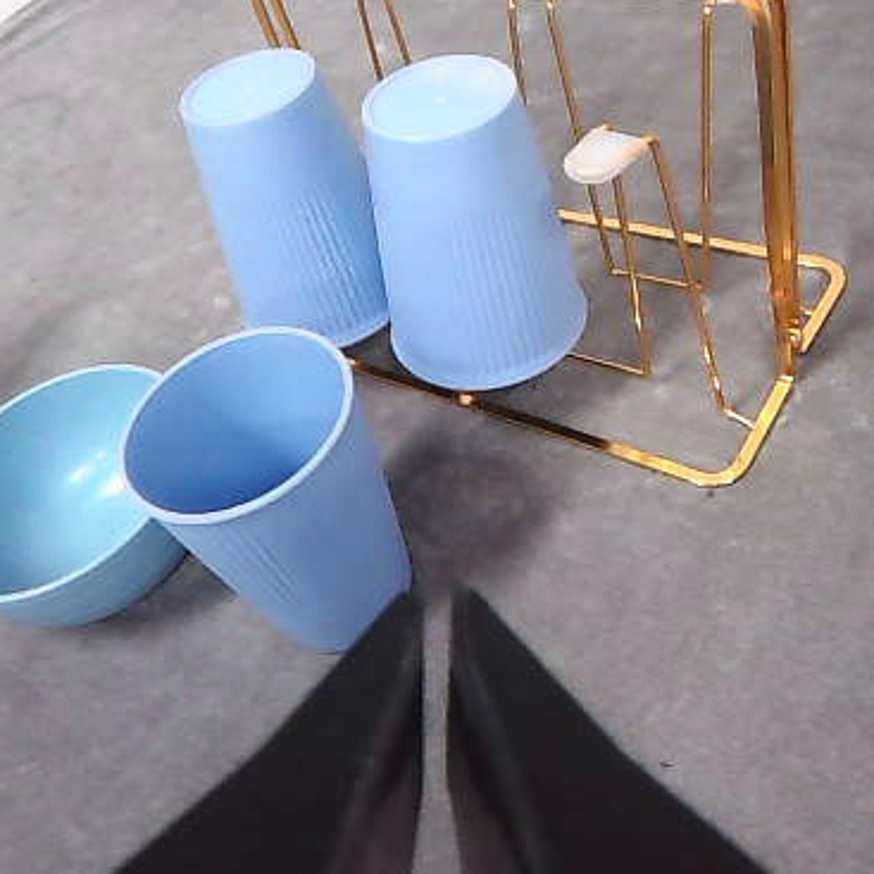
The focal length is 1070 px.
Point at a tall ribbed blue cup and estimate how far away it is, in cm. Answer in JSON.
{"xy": [489, 303], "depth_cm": 39.8}
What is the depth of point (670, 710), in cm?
35.4
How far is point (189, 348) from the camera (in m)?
0.559
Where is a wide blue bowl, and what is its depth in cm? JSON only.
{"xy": [34, 534], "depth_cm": 47.4}
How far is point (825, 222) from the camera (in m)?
0.486
